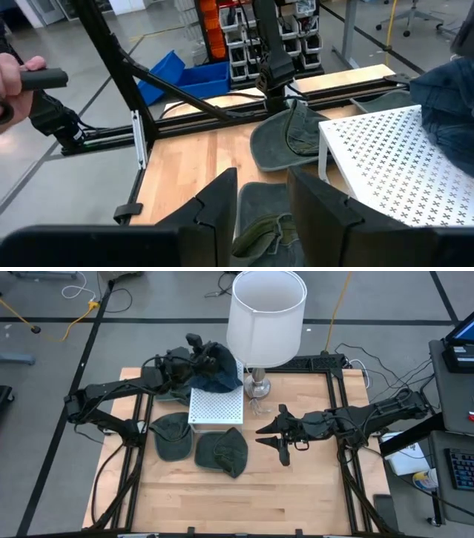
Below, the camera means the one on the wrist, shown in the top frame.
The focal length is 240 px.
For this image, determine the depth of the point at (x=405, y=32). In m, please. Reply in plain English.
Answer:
The camera is 2.73 meters from the point at (x=405, y=32).
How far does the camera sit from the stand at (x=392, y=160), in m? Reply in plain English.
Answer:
Estimated at 0.33 meters.
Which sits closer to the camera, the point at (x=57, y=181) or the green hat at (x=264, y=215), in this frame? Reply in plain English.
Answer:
The green hat at (x=264, y=215) is nearer the lens.
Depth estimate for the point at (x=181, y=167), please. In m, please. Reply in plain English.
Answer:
I'd estimate 0.59 meters.
